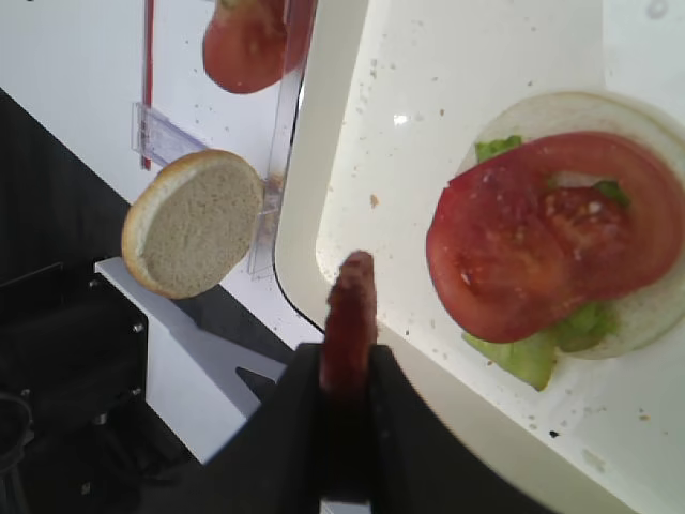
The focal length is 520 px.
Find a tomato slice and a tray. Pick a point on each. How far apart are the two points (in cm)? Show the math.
Tomato slice: pixel (521, 251), depth ≈ 18.5 cm
Tray: pixel (422, 72), depth ≈ 22.7 cm
Offset across the image ≈ 8.2 cm
Depth offset = 22.7 - 18.5 = 4.2 cm
Total distance = √(offset across the image² + depth offset²) = √(8.2² + 4.2²) = 9.2 cm
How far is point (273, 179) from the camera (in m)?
0.27
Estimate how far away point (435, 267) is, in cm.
20.9
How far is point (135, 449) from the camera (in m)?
2.17
